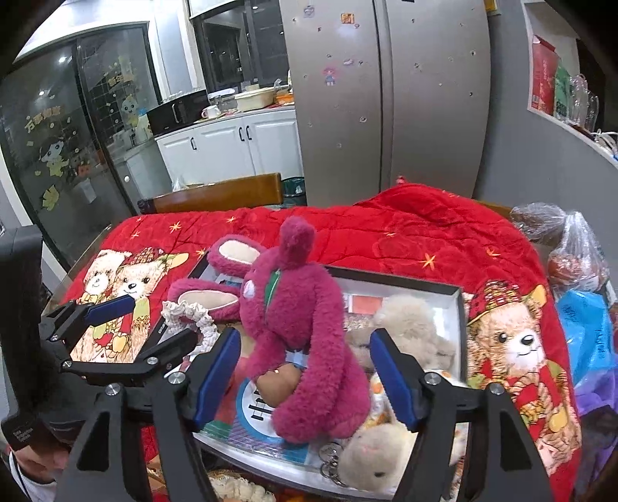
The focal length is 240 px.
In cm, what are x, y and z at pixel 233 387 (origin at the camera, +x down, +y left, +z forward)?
(11.6, 6.8, 20.1)

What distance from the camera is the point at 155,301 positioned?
29.5cm

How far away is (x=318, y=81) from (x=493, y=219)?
0.880 metres

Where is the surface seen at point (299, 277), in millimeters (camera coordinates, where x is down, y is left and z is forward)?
(9, 3, 194)

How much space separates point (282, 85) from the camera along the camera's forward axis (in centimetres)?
136.0

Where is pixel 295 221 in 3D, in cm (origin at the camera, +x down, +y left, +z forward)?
(-3.5, 0.7, 18.2)

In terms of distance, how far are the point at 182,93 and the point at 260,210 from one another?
1.909 m

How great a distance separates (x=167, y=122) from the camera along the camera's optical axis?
1383 mm

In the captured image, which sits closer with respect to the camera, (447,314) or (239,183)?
(447,314)

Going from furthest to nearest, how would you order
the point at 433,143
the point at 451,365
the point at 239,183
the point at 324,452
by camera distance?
1. the point at 433,143
2. the point at 239,183
3. the point at 451,365
4. the point at 324,452

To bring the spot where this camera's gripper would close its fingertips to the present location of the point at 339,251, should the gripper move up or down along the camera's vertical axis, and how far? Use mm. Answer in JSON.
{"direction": "up", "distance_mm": 58}

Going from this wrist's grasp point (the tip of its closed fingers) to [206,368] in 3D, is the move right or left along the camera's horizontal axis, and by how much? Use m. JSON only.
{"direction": "left", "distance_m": 0.040}

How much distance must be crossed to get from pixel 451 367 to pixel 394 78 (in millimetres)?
1021

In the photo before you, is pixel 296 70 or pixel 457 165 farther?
pixel 457 165

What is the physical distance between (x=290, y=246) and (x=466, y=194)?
3.905ft

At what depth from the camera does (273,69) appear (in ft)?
4.500

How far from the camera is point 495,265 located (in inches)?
9.74

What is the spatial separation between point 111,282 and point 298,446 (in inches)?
16.36

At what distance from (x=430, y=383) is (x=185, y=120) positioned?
1.968 metres

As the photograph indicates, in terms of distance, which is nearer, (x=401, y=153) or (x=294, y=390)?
(x=294, y=390)

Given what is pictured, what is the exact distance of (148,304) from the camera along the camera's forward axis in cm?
29.0

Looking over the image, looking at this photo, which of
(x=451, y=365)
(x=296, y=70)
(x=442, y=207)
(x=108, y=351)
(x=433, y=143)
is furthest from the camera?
(x=433, y=143)

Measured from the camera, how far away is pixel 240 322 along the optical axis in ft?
0.828

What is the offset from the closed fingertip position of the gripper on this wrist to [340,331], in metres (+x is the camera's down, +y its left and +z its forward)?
(0.013, -0.027, 0.044)

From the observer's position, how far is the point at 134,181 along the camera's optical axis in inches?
60.42

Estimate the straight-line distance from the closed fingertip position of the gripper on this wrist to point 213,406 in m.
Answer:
0.068

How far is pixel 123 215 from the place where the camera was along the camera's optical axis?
59.06 inches
